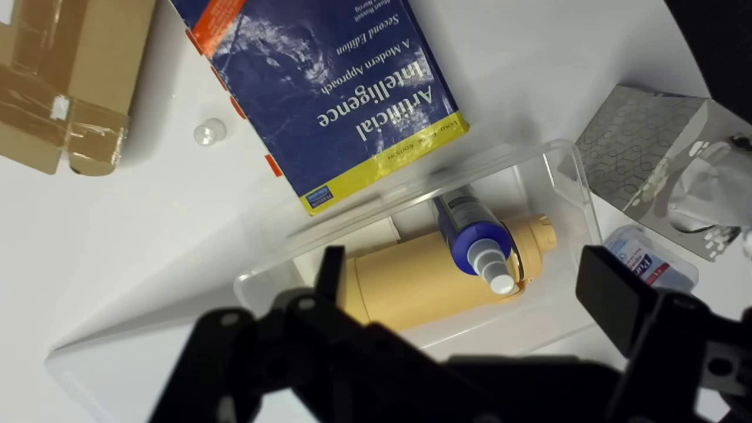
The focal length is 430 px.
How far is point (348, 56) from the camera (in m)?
0.394
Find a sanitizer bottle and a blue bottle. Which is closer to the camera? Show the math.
Sanitizer bottle: at (652, 259), depth: about 45.2 cm
Blue bottle: at (470, 231), depth: about 34.3 cm
Depths: 34.3 < 45.2
Answer: blue bottle
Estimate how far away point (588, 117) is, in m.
0.466
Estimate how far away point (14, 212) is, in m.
0.469
